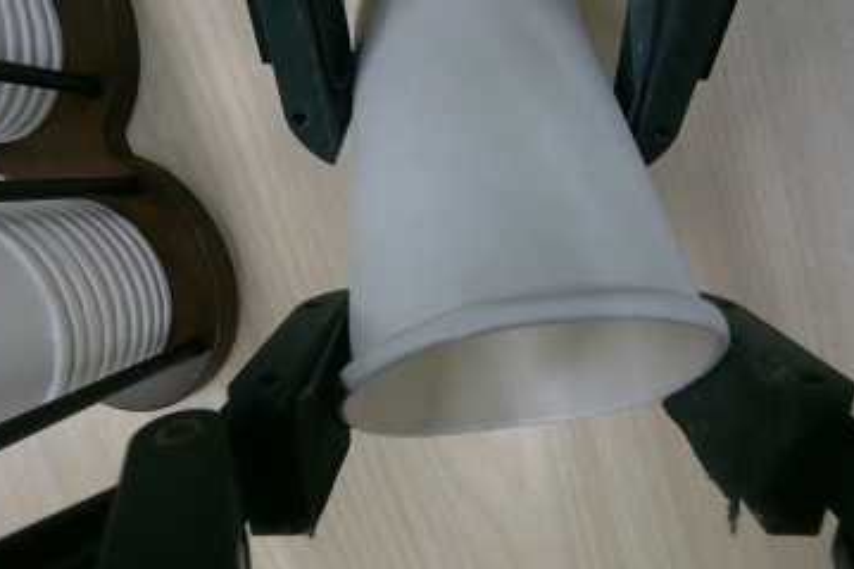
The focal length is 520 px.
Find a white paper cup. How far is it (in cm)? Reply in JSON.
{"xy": [515, 227], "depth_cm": 6.0}
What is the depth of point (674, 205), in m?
0.154
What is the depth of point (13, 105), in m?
0.177
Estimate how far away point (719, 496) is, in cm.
17.0
